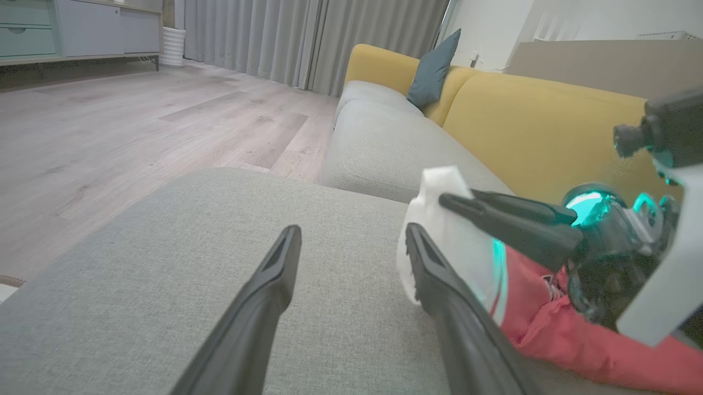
The camera sees the surface at [152, 29] at a depth of 2.18 m.
The depth at the surface at [143, 146] is 1.17 m.
The 3D distance between the surface at [152, 29] and the surface at [110, 100] comes to 1.12 m.
